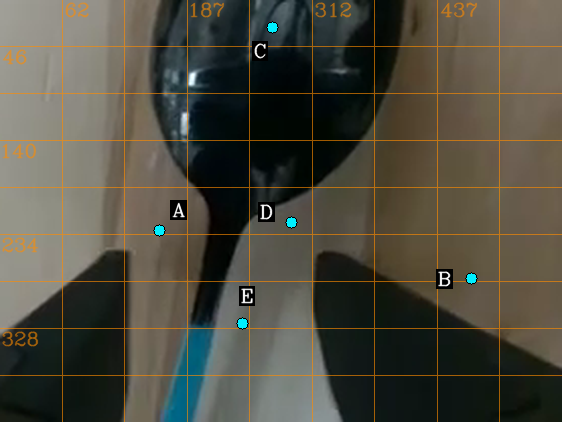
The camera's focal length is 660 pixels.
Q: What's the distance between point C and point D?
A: About 3.3 cm
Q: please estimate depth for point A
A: About 10.7 cm
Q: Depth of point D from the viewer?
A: About 10.4 cm
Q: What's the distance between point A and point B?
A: About 4.9 cm
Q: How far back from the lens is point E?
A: About 10.9 cm
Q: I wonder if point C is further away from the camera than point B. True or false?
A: False
